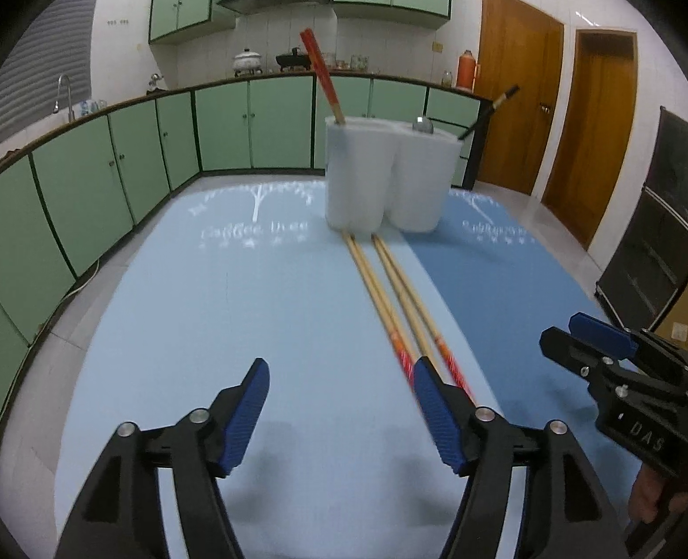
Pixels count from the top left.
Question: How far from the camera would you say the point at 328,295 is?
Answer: About 22.9 cm

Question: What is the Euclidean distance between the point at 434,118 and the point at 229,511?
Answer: About 196.5 cm

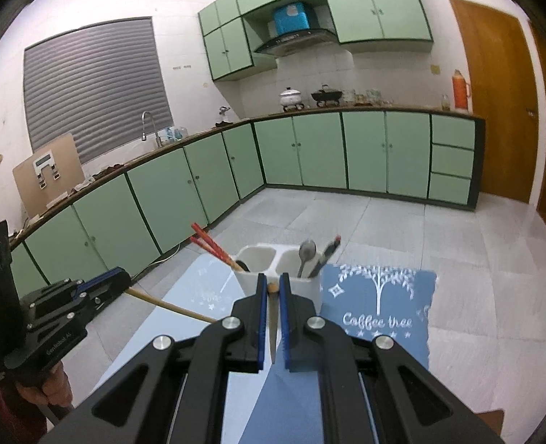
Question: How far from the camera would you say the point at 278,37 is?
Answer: About 149.9 cm

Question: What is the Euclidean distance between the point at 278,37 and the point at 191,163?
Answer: About 140.7 cm

